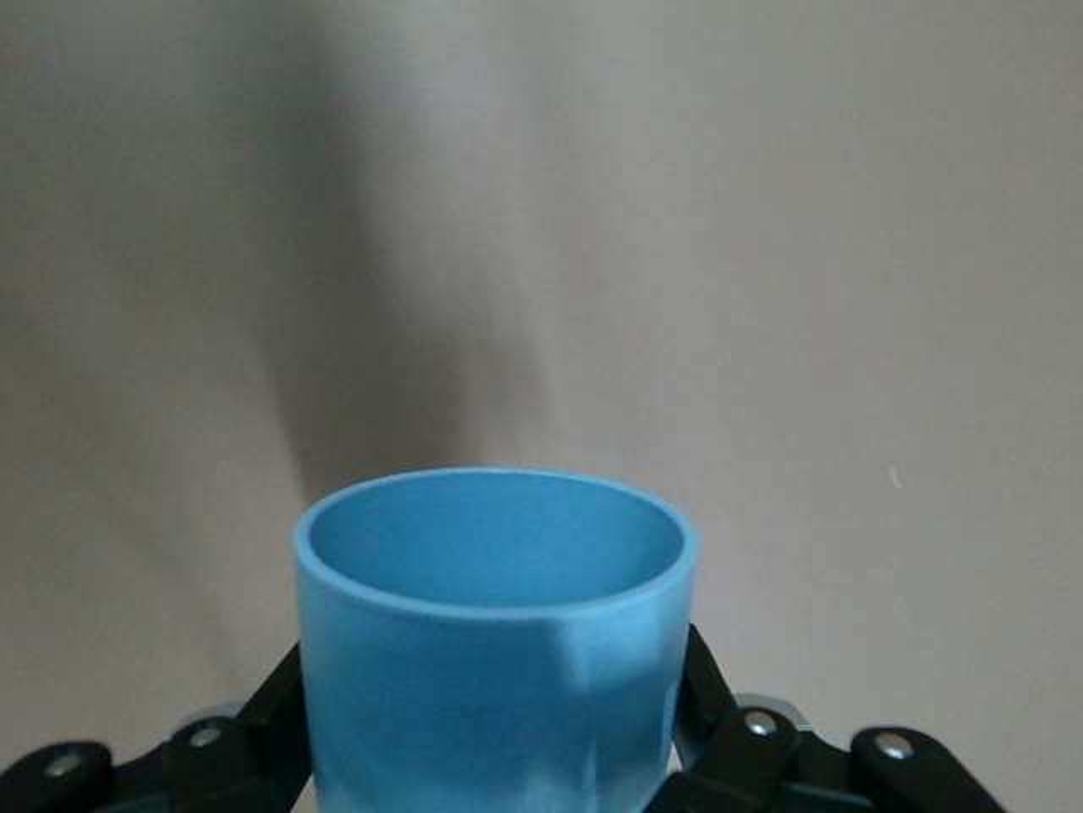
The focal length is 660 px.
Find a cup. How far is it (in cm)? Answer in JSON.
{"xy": [494, 613], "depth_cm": 9.8}
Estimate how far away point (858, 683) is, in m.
0.295
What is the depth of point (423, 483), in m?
0.156
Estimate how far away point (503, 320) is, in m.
0.264
